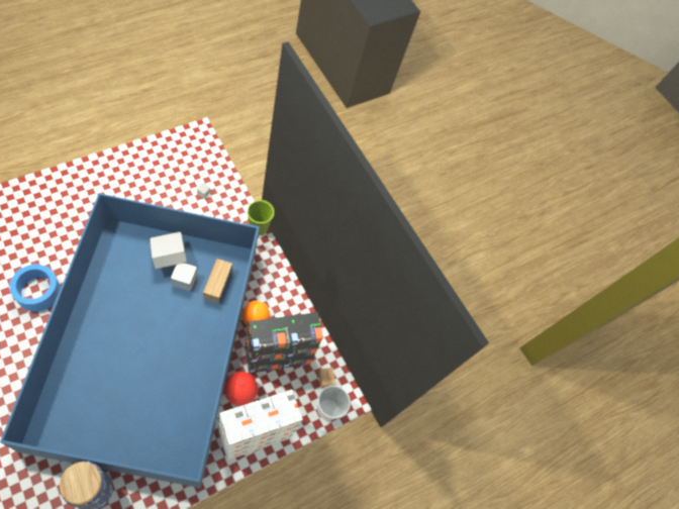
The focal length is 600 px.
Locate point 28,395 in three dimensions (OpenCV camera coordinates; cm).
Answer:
(-65.7, 29.8, 122.3)

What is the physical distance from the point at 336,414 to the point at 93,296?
0.65m

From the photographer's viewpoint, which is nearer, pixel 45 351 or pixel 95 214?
pixel 45 351

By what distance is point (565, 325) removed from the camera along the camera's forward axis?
209.7cm

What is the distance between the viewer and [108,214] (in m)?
1.50

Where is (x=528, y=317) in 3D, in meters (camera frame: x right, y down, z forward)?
(0.756, 0.253, 2.454)

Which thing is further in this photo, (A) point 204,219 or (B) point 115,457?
(A) point 204,219

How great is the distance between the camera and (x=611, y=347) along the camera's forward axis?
2.46 m

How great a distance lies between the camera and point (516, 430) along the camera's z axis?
7.310 ft

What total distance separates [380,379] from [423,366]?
1.148 feet

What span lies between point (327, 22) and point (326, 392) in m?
1.83

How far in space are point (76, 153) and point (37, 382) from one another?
1412 millimetres

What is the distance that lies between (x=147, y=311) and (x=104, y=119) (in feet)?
4.61

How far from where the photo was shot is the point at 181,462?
1.29 m

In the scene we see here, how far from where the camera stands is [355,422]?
2.13 m

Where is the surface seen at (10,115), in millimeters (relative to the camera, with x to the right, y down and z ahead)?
(-1384, -585, 2431)

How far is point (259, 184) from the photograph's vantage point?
2.50 metres

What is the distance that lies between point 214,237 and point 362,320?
23.51 inches

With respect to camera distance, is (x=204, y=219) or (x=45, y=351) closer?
(x=45, y=351)

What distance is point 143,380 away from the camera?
4.438ft

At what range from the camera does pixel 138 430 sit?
1.30m
